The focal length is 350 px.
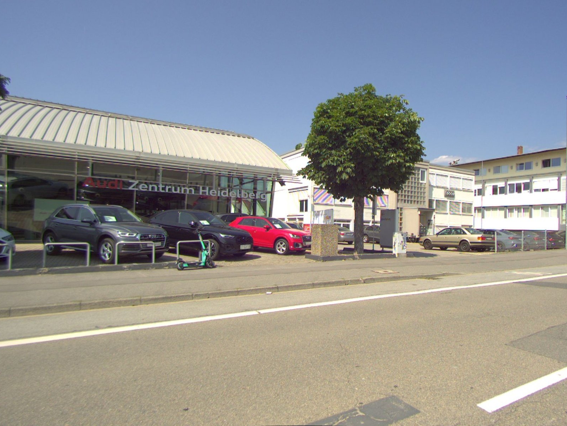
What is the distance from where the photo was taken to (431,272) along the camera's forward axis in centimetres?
1095

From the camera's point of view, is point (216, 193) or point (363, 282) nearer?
point (363, 282)

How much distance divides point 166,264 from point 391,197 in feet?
102

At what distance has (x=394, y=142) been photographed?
13477 millimetres

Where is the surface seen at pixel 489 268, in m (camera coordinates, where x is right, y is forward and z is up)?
(7.43, 12.12, -1.93)

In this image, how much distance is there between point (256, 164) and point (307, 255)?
328 inches

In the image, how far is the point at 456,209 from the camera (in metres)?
43.7

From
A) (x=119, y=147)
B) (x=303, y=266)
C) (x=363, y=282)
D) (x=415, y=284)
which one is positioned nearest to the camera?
(x=415, y=284)

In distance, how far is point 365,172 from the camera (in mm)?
13688

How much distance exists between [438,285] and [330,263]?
3.95 metres

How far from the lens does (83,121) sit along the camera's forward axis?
62.4 feet

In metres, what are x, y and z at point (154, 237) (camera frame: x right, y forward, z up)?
(-3.96, 10.99, -0.72)

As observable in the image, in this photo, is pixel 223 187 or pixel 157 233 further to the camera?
pixel 223 187

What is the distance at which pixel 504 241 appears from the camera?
2039 centimetres

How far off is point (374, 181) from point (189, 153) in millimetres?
10011

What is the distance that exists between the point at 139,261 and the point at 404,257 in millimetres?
9535

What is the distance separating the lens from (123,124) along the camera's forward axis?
2056cm

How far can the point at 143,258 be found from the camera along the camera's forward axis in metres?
11.2

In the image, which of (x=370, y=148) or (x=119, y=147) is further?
(x=119, y=147)

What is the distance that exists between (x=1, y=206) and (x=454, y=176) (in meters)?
44.1

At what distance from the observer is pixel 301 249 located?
51.4 feet

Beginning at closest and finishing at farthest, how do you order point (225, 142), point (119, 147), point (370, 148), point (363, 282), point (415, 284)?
point (415, 284), point (363, 282), point (370, 148), point (119, 147), point (225, 142)

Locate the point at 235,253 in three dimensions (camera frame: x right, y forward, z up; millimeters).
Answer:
(-1858, 13788, -1524)
